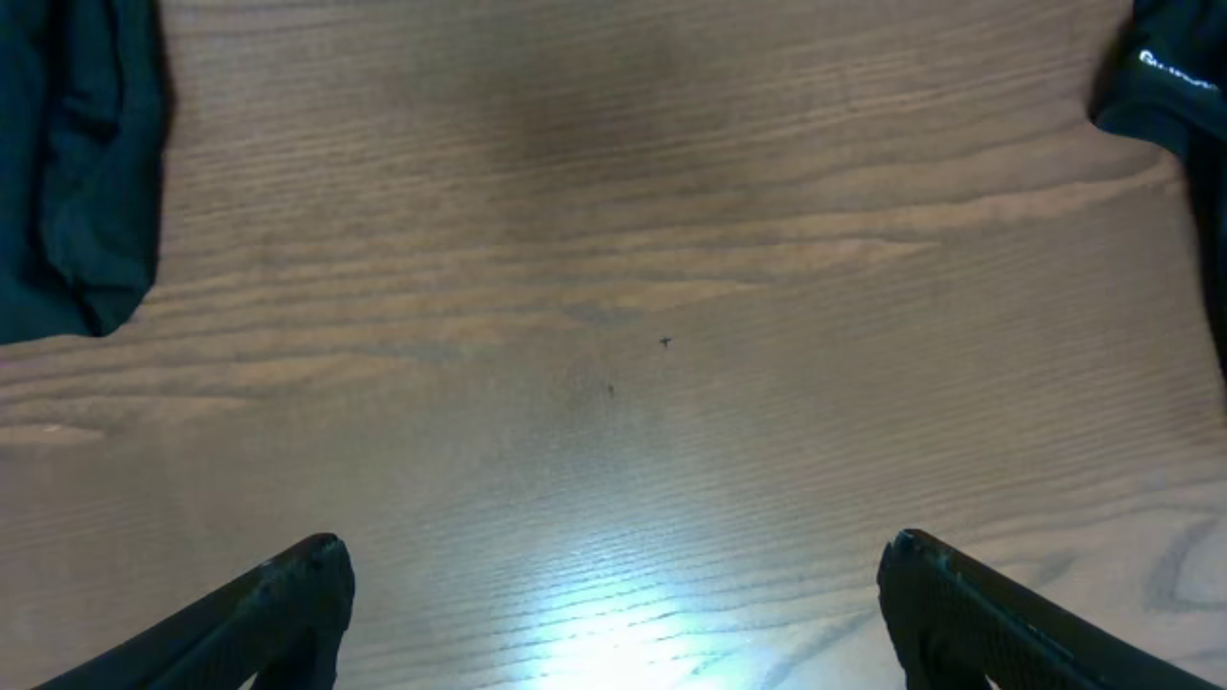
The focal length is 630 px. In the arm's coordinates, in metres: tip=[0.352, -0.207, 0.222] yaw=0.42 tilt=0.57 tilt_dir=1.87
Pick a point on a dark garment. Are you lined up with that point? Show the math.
Dark garment: at (83, 96)
Spot straight below the gripper: (581, 458)
Gap right in the image ≈ -0.247 m
Gap up in the image ≈ 0.174 m
Image right, in the arm's axes = (cos(yaw), sin(yaw)) = (cos(0.42), sin(0.42)) = (0.913, 0.408)
Image up, in the arm's axes = (-sin(yaw), cos(yaw)) = (-0.408, 0.913)
Move = gap right · image right + gap up · image up = -0.247 · (0.913, 0.408) + 0.174 · (-0.408, 0.913) = (-0.297, 0.058) m
Target = tip + move = (0.352, -0.207) + (-0.297, 0.058) = (0.055, -0.149) m
Length of the move = √((-0.297)² + 0.058²) = 0.303 m
Lined up (within 0.02 m)? 0.303 ≥ 0.02, so no
